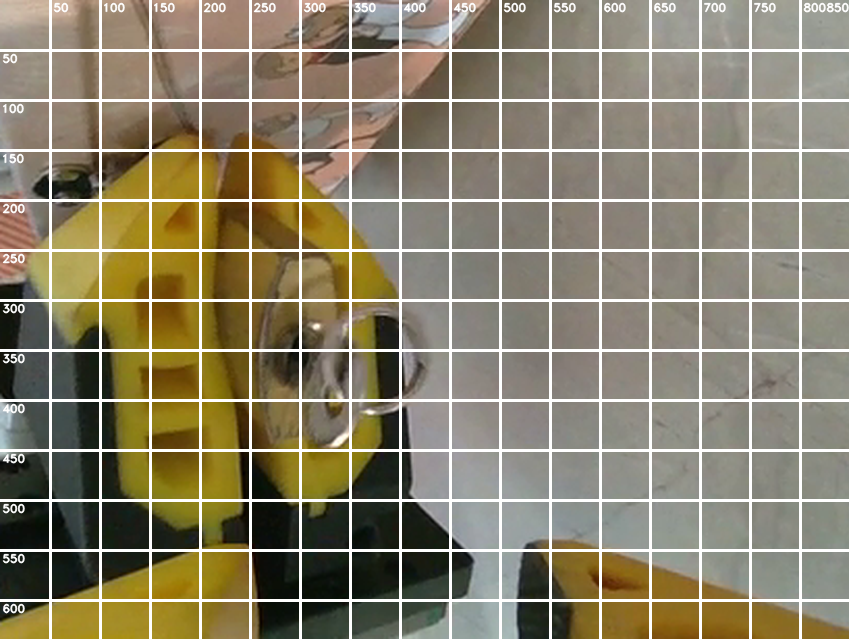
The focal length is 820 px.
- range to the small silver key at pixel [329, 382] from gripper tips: 39 millimeters
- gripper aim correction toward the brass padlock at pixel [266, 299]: Left 17 millimeters, up 18 millimeters
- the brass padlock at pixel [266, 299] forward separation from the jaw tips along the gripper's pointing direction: 37 millimeters
